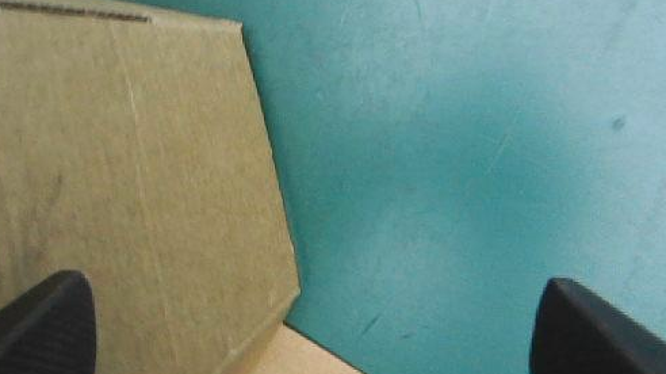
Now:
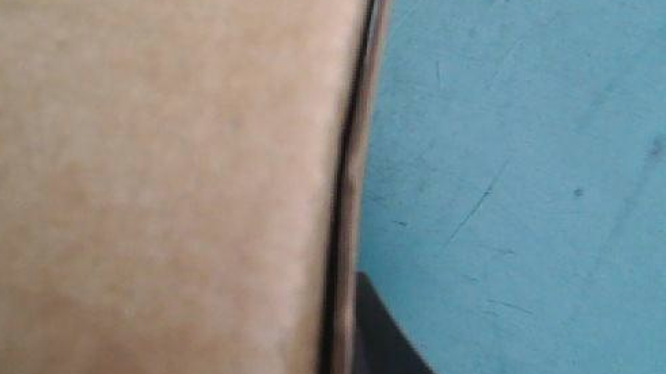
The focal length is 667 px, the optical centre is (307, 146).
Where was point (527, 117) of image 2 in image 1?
[538, 42]
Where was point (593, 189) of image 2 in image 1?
[639, 114]
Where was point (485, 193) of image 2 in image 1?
[501, 143]
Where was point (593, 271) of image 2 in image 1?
[653, 215]
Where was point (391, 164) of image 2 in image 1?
[385, 130]
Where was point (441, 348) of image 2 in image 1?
[480, 326]
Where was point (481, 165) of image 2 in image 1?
[490, 112]
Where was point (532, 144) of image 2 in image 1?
[550, 74]
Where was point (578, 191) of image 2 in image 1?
[620, 121]
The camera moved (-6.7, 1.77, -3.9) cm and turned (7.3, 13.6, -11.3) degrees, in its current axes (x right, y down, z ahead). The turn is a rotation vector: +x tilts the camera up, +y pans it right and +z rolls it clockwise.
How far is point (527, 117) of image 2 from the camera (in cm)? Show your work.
Match in image 1: (538, 42)
Lens distortion: small
With the camera's turn undone = (538, 42) rotated by (-7.3, -13.6, 11.3) degrees = (377, 160)
Parallax in x = 377 − 527 = -150 px
Pixels from centre = 377 − 307 = 70 px
Depth = (focal length × move right − pixels from centre × move ahead) / parallax = (667 × (-6.7) − 70 × (-3.9)) / (-150) = (-4468.9 − (-273)) / (-150) = -4195.9 / (-150) = 28.0 cm
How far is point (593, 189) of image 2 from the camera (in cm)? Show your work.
Match in image 1: (639, 114)
Lens distortion: small
With the camera's turn undone = (639, 114) rotated by (-7.3, -13.6, 11.3) degrees = (453, 244)
Parallax in x = 453 − 593 = -140 px
Pixels from centre = 453 − 307 = 146 px
Depth = (focal length × move right − pixels from centre × move ahead) / parallax = (667 × (-6.7) − 146 × (-3.9)) / (-140) = (-4468.9 − (-569.4)) / (-140) = -3899.5 / (-140) = 27.9 cm
